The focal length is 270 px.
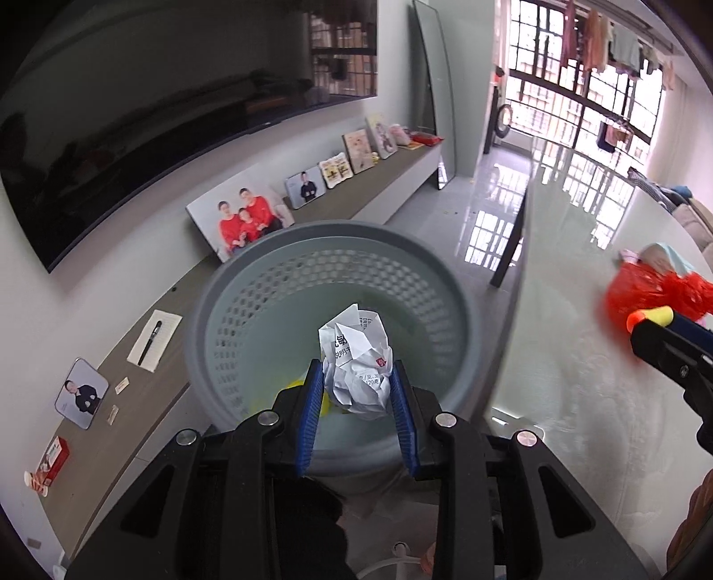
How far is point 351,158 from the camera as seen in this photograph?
109.3cm

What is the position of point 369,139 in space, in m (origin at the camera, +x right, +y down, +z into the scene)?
(0.064, -0.789, 1.202)

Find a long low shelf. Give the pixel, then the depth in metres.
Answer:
(152, 401), 0.471 metres

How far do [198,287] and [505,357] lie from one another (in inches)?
30.67

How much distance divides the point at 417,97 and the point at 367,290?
1954mm

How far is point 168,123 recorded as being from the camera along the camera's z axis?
0.422 m

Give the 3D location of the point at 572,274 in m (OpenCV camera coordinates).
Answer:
(0.231, -0.026, 0.225)

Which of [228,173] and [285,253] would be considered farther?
[228,173]

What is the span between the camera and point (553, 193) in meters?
0.358

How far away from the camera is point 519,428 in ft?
0.444

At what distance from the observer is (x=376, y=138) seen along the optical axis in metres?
1.202

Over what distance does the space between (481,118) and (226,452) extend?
2.391m

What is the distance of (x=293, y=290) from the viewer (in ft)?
1.148

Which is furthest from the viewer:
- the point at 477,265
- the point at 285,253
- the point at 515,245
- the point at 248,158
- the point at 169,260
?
the point at 477,265

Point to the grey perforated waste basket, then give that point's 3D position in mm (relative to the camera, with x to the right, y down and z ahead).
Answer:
(250, 295), at (-124, -4, 301)

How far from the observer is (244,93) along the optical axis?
55.1 cm

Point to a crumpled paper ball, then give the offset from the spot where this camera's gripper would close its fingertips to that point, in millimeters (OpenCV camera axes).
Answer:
(359,357), offset (1, -9, -14)

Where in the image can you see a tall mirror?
(439,89)

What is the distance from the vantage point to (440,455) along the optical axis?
2.59 inches

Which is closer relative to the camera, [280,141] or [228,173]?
[228,173]

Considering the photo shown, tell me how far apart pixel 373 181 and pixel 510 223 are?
3.647 feet

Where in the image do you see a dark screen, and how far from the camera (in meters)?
(156, 112), 0.381 meters
